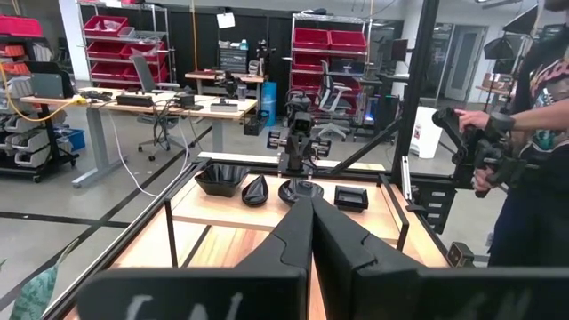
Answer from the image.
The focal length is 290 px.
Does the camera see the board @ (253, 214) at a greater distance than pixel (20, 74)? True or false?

false

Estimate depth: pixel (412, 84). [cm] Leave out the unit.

90.5

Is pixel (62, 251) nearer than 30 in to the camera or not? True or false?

false

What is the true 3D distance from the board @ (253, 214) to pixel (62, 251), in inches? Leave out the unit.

73.1

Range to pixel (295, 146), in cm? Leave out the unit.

81.6

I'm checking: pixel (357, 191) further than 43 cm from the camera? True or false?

true

